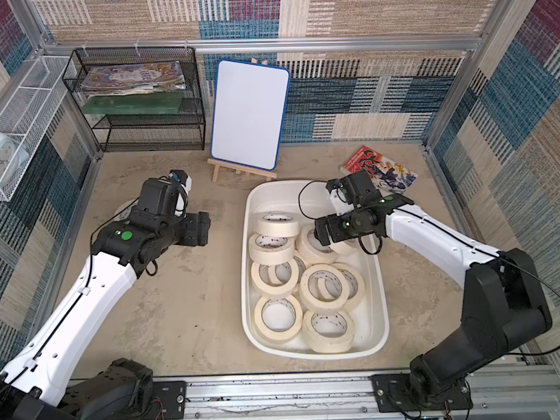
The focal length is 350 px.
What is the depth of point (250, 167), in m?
1.053
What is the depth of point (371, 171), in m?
1.144
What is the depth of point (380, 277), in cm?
83.1
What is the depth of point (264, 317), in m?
0.846
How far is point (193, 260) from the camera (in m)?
0.964
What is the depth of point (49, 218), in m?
0.993
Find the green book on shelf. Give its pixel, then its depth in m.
(169, 103), 1.020 m
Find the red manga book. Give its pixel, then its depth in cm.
(391, 177), 112.1 cm
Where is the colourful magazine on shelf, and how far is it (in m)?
(123, 77), 0.870 m
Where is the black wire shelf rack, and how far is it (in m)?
(134, 99), 1.021 m
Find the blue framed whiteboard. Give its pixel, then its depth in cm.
(253, 99), 97.0 cm
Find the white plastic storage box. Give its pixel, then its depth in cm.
(301, 297), 83.8 cm
